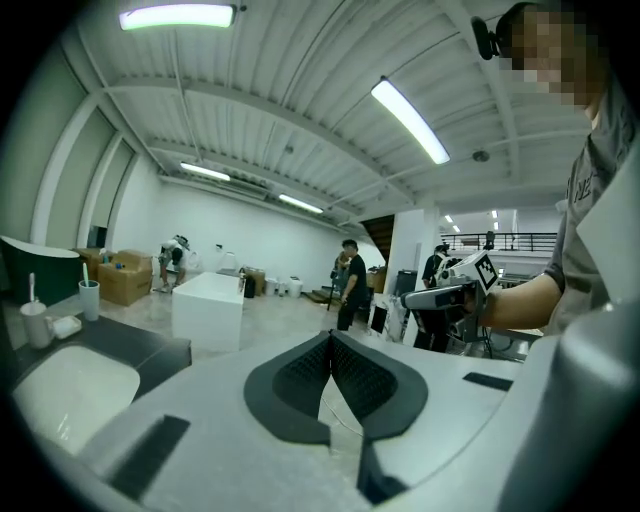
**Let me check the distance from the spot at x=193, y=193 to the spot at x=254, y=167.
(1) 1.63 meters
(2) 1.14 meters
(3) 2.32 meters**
3

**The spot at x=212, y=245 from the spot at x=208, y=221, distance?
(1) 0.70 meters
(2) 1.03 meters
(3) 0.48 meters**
1

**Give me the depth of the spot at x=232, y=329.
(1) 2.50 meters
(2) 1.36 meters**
2

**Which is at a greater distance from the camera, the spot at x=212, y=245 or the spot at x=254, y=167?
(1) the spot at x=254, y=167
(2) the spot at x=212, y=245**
2

